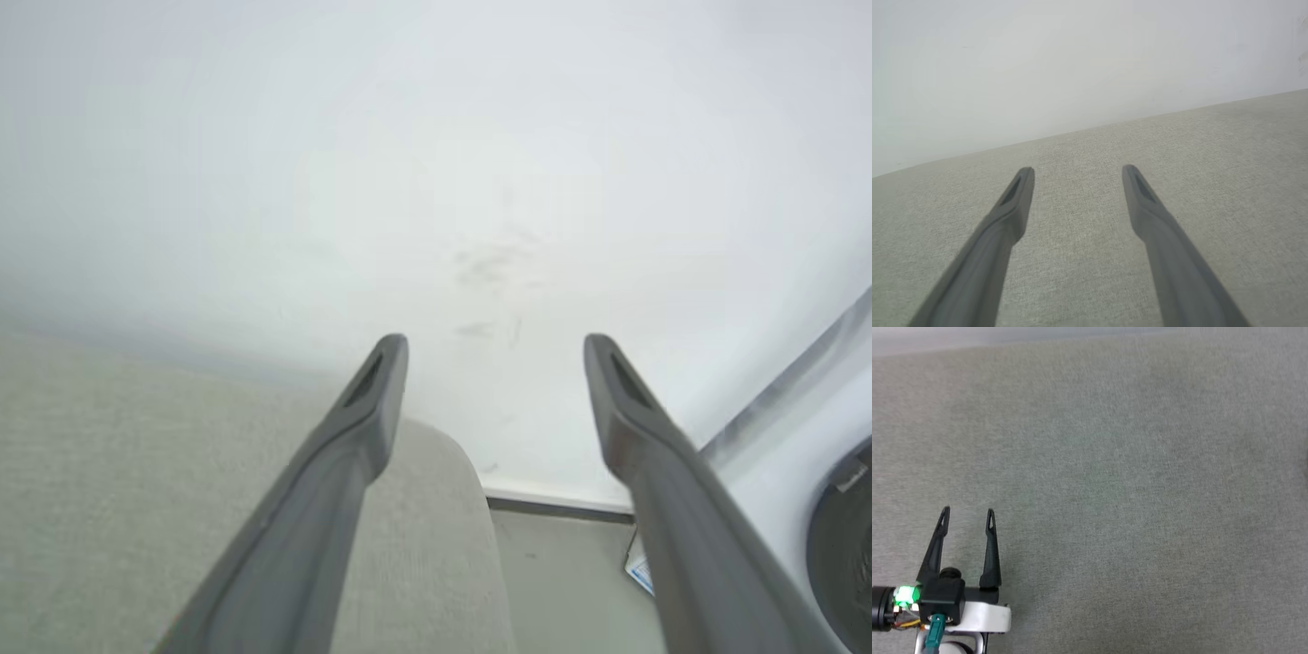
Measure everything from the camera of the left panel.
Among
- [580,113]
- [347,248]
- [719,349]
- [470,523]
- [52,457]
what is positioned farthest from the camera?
[719,349]

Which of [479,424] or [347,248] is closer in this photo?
[347,248]

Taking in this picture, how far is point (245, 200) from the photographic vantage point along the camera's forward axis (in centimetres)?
46.3

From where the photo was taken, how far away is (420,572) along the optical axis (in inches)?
12.06

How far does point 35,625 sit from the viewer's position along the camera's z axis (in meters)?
0.214

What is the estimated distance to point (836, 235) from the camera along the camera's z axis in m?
0.520

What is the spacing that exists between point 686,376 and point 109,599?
68.6 cm

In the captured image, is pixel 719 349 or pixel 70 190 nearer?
pixel 70 190

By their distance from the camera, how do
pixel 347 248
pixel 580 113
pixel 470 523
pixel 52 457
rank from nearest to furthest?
pixel 52 457 → pixel 470 523 → pixel 580 113 → pixel 347 248

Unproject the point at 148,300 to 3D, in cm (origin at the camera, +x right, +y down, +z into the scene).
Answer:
(-32.0, -3.0, 52.7)

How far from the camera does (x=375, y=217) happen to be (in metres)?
0.480

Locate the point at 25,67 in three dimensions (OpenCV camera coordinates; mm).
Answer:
(-339, -214, 382)

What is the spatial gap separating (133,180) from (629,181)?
501mm

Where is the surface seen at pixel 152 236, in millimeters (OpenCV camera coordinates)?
(-288, -93, 481)

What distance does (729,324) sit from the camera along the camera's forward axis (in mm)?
585

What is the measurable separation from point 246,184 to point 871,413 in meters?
0.804

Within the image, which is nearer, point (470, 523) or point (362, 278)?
point (470, 523)

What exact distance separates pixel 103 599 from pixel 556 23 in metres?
0.503

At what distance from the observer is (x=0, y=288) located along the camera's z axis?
1.651 ft

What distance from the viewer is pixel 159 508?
273 mm

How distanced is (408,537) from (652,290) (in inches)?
17.61

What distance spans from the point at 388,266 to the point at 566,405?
0.373 m

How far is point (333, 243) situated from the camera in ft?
1.632
